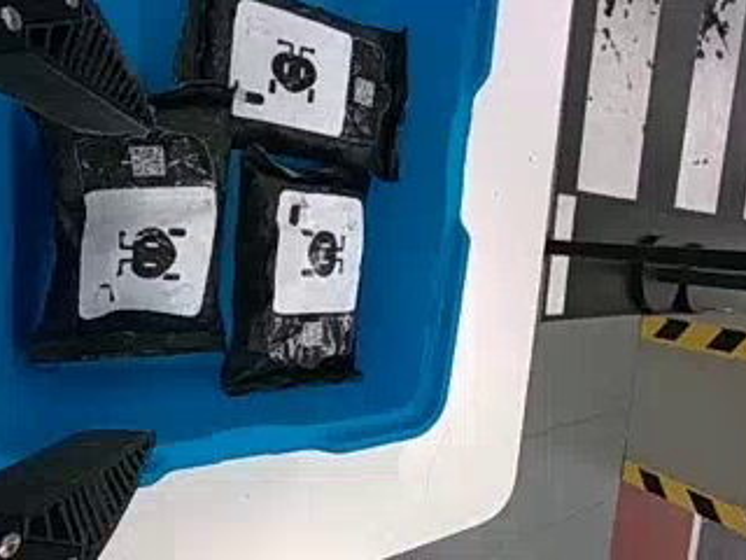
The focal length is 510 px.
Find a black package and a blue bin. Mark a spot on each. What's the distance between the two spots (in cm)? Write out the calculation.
Black package: pixel (311, 66), depth ≈ 26.2 cm
Blue bin: pixel (5, 404), depth ≈ 19.9 cm
Gap in the image plane ≈ 19.9 cm
Depth gap = 26.2 − 19.9 = 6.3 cm
Straight-line distance = √(gap in the image plane² + depth gap²) = √(19.9² + 6.3²) = 20.9 cm
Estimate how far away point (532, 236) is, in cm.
43.6
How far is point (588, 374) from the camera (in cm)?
188.4
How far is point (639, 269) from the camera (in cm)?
195.7
